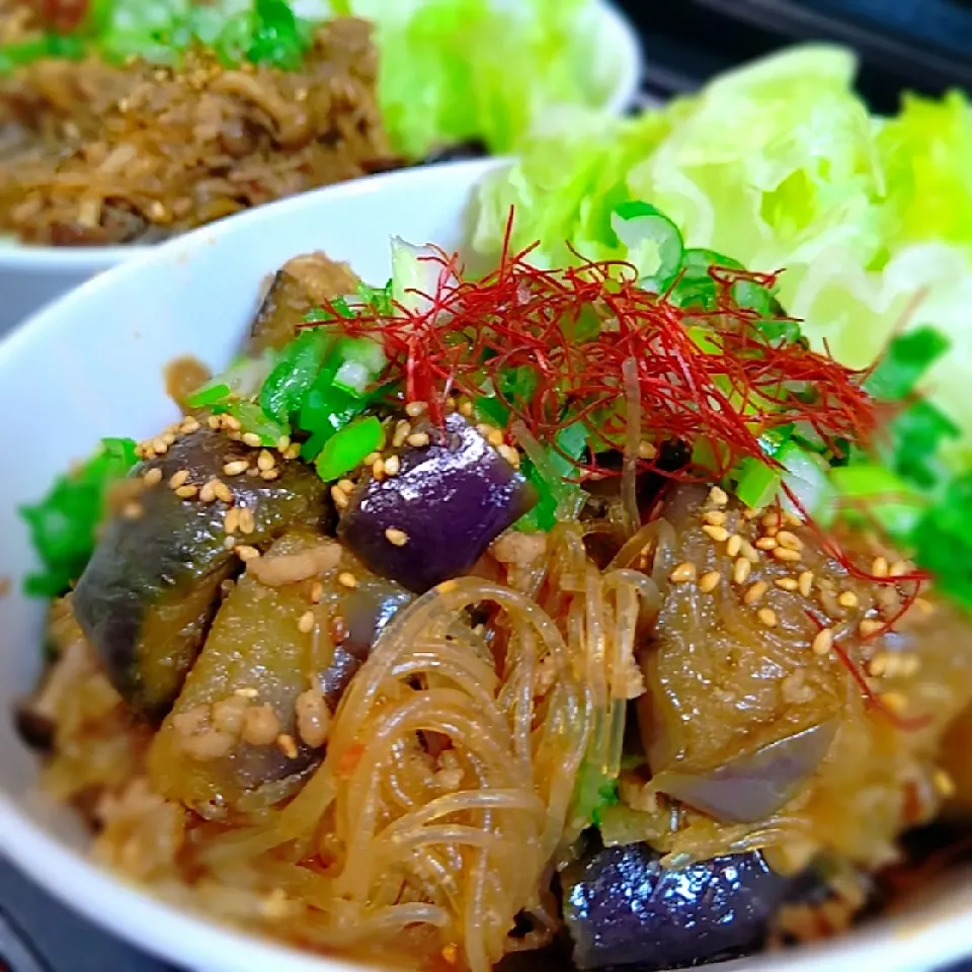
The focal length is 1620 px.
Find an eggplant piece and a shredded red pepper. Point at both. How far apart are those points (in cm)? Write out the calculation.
Eggplant piece: at (177, 566), depth ≈ 19.5 cm
Shredded red pepper: at (588, 371), depth ≈ 20.8 cm
Difference in the image plane ≈ 5.6 cm
Depth difference = 20.8 − 19.5 = 1.3 cm
Straight-line distance = √(difference in the image plane² + depth difference²) = √(5.6² + 1.3²) = 5.7 cm
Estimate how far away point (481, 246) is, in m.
0.257
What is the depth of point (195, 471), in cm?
20.2
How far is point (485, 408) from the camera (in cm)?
20.4
